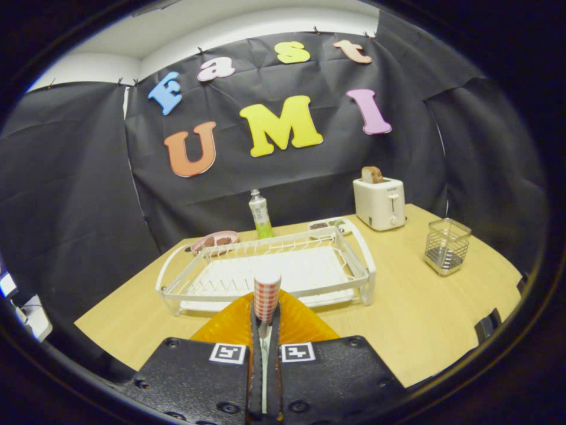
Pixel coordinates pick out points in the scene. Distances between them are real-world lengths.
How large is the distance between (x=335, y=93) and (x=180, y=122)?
0.819 m

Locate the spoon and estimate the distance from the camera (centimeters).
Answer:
[267, 295], 8.9 centimeters

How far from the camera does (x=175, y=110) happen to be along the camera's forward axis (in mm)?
775

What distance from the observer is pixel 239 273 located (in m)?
0.468

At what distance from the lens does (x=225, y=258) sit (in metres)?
0.588

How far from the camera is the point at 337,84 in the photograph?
703 millimetres

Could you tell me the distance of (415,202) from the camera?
0.800m

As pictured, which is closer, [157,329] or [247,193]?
[157,329]

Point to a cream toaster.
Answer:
(380,202)

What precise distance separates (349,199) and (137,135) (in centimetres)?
126.1

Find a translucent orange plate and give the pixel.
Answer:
(232,324)

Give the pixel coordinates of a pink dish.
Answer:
(216, 237)

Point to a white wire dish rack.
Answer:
(267, 268)

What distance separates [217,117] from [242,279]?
0.848 m

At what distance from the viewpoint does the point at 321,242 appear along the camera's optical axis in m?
0.557

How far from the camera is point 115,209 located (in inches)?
28.61

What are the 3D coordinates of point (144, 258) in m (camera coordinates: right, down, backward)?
(-0.802, 0.308, -0.855)

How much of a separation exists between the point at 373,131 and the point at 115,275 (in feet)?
5.083

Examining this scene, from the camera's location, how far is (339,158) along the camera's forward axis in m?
0.804

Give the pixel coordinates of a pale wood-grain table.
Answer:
(414, 319)

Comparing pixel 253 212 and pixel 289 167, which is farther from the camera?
pixel 289 167

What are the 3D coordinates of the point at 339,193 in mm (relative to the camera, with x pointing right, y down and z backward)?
(265, -99, -854)

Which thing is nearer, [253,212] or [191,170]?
[253,212]
